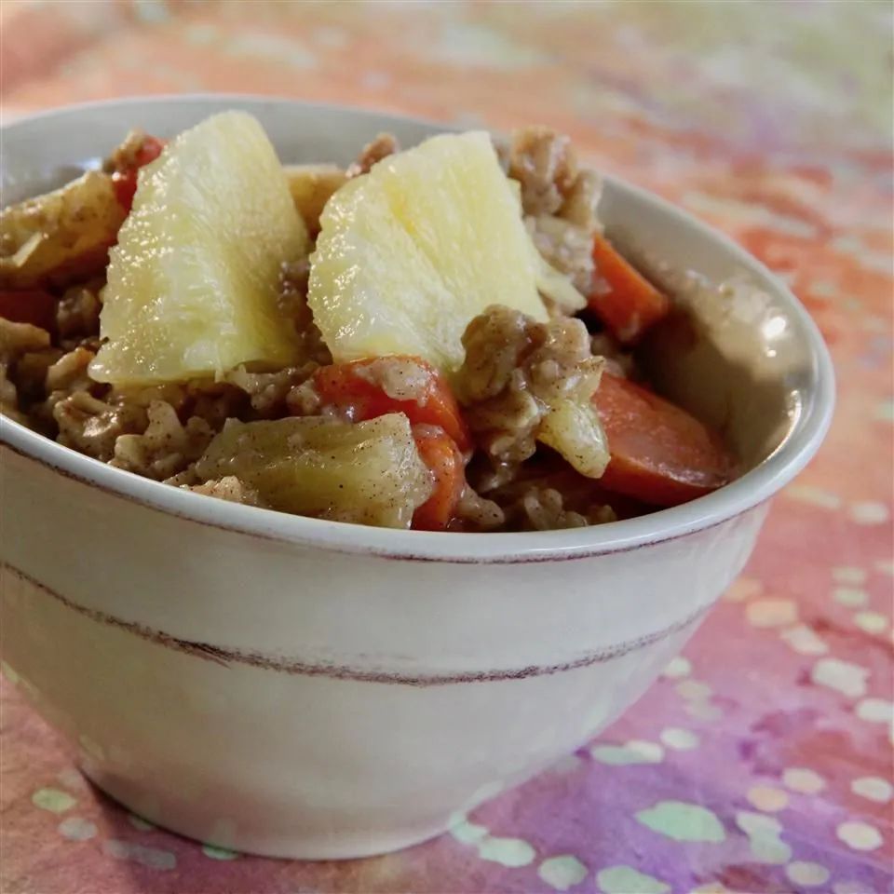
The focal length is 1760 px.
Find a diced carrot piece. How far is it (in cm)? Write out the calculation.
Position in the image: (375, 399)
Edges: (314, 373), (461, 414)
Apparent size = sqrt((461 - 314)^2 + (414 - 373)^2) = 153 px
Real size ≈ 2.1 cm
Depth = focal length * real size / apparent size = 1760 * 2.1 / 153 = 24.2 cm
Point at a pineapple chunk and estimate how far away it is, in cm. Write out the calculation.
Position in the image: (202, 261)
Edges: (161, 380), (250, 117)
Apparent size = sqrt((250 - 161)^2 + (380 - 117)^2) = 278 px
Real size ≈ 4.1 cm
Depth = focal length * real size / apparent size = 1760 * 4.1 / 278 = 26.0 cm
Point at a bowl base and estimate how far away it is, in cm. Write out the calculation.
Position in the image: (278, 838)
Edges: (80, 768), (446, 830)
Apparent size = sqrt((446 - 80)^2 + (830 - 768)^2) = 371 px
Real size ≈ 5.7 cm
Depth = focal length * real size / apparent size = 1760 * 5.7 / 371 = 27.0 cm
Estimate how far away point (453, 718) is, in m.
0.241
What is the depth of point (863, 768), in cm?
31.1
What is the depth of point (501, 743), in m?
0.250
